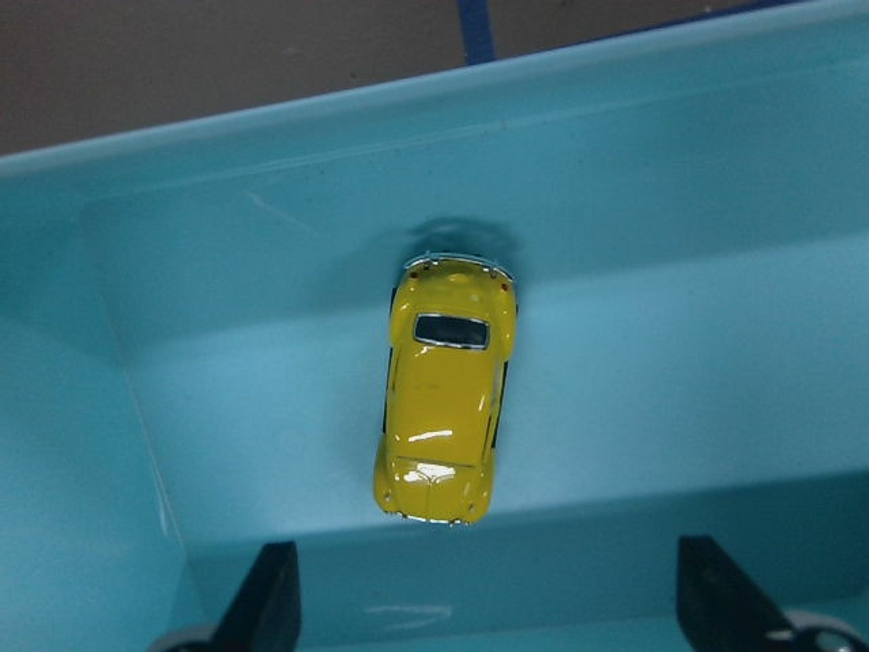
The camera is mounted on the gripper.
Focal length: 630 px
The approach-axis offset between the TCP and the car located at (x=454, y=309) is 5.5 centimetres.
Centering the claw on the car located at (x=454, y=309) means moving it 0.7 centimetres to the left and 6.0 centimetres up.
